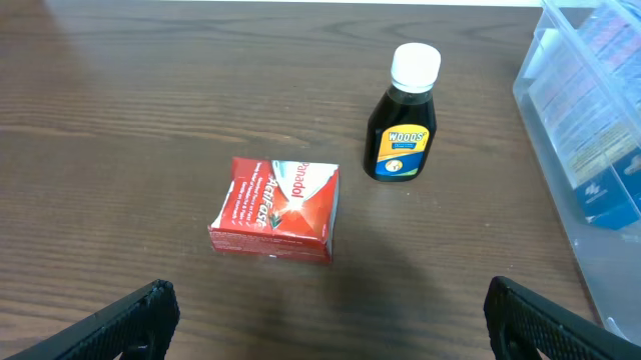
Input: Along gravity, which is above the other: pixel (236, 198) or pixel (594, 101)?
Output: Pixel (594, 101)
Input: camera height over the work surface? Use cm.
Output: 21.7 centimetres
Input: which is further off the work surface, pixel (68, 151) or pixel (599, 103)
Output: Pixel (599, 103)
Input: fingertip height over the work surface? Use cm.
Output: 12.3 centimetres
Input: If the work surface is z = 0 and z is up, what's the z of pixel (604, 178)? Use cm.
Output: 5.6 centimetres
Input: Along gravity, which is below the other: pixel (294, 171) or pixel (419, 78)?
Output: Pixel (294, 171)
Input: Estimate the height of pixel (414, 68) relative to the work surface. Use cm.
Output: 10.5 centimetres
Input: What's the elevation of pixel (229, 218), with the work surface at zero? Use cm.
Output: 3.4 centimetres
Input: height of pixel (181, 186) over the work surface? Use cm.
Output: 0.0 centimetres
